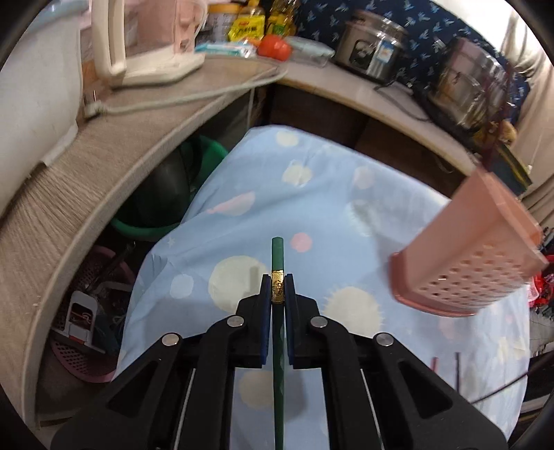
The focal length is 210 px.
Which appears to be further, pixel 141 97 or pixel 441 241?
pixel 141 97

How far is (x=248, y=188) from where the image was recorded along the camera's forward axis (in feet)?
0.734

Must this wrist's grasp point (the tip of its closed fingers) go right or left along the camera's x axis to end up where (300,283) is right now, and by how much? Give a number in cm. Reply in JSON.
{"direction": "right", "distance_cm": 2.1}

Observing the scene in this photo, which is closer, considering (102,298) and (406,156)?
(102,298)

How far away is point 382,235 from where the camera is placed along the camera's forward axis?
234mm

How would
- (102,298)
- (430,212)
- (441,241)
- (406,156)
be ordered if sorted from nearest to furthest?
1. (441,241)
2. (430,212)
3. (102,298)
4. (406,156)

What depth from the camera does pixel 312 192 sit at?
0.777 feet

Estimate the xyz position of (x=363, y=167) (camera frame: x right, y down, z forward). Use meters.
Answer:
(0.113, -0.076, 0.259)

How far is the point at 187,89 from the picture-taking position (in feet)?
0.789

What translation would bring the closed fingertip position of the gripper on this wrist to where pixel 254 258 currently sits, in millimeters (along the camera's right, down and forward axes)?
(-20, -5, 59)

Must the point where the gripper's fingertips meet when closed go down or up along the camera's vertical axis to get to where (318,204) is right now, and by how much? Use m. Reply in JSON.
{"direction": "up", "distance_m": 0.058}

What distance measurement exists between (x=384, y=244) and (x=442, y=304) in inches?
4.11

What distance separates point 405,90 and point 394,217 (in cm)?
85.8

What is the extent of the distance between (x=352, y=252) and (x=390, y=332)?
0.094 m

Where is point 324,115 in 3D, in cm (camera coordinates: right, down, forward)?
(13.8, -32.1, 55.5)

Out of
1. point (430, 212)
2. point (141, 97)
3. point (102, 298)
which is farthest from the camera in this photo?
point (102, 298)

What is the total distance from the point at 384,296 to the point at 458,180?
64.8cm

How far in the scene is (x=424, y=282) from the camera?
0.159 m

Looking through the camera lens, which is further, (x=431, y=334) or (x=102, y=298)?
(x=102, y=298)

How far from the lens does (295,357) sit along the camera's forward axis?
2.60 inches

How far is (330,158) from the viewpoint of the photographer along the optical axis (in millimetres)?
264

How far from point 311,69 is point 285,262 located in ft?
1.897

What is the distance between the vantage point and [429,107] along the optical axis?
515mm

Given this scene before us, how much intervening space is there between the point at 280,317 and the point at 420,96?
91.6cm

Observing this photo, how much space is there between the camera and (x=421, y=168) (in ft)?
1.806

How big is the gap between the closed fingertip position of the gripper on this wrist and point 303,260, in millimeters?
70

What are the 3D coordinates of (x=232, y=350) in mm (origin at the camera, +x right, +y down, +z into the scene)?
(-16, 46, 67)
